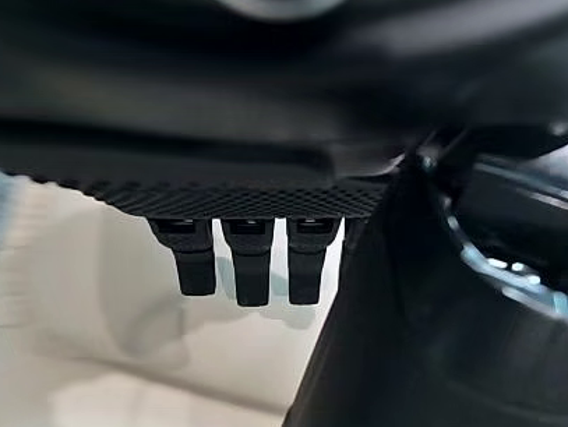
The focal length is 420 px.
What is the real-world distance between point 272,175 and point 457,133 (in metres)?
0.028

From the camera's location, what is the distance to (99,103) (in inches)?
2.18

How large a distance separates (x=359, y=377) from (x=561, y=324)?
3.1cm

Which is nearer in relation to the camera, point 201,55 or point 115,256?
point 201,55

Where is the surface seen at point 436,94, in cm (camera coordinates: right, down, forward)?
(1.8, -1.4, 5.3)

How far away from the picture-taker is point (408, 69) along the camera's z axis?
0.166 feet

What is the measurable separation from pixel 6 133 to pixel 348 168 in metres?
0.049

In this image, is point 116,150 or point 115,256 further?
point 115,256

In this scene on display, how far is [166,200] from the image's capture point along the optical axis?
0.089 m

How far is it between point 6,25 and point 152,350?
0.203 metres

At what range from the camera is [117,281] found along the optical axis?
203 millimetres

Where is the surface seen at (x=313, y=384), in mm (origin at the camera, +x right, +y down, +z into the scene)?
(6, 34, 81)

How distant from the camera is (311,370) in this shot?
0.084 m

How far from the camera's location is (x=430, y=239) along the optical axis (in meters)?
0.061

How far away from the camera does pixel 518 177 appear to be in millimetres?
63

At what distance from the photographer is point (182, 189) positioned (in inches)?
3.17

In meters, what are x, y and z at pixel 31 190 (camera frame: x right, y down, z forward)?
(-0.163, -0.014, 0.280)

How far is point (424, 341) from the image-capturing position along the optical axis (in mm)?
59

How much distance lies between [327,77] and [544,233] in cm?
4.2

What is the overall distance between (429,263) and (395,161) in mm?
18

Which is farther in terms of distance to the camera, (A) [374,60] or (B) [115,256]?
(B) [115,256]
